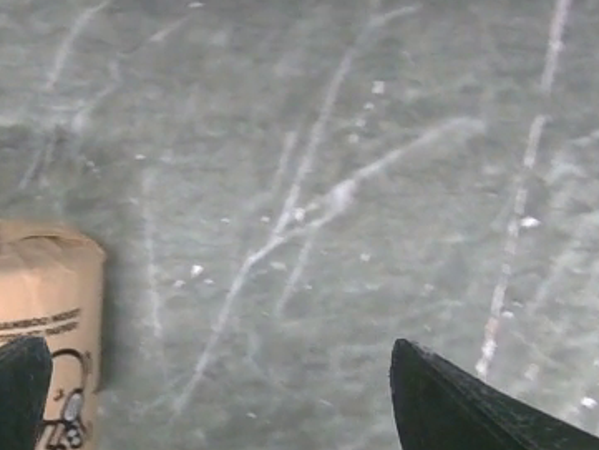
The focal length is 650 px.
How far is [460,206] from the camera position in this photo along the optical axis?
40.0 centimetres

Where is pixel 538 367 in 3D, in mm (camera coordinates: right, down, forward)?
(158, 95, 439)

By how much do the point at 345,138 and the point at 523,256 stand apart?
13.9 centimetres

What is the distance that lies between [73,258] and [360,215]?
173 millimetres

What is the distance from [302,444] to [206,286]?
12.6cm

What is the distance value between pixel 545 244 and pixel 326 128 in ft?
0.527

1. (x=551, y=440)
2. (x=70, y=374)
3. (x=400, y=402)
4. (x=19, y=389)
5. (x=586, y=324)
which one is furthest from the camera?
(x=586, y=324)

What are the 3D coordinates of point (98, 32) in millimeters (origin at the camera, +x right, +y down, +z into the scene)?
(-103, -99, 333)

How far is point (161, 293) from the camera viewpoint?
371 mm

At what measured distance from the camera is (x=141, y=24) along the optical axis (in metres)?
0.337

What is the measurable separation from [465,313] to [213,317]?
16.0 cm

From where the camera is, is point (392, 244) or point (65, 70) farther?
point (392, 244)

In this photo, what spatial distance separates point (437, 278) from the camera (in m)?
0.408

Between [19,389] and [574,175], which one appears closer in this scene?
[19,389]

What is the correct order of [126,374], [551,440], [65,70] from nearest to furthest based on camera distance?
[551,440], [65,70], [126,374]

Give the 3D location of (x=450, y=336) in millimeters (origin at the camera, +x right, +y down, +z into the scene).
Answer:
(96, 71, 419)

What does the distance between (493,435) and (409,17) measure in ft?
1.004

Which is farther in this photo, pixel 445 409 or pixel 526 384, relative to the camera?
pixel 526 384

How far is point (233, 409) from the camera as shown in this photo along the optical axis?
0.398 meters

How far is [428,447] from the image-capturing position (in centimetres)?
12.6

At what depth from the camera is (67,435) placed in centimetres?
28.4

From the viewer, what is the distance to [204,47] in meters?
0.347

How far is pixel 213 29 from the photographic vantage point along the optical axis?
0.346 metres
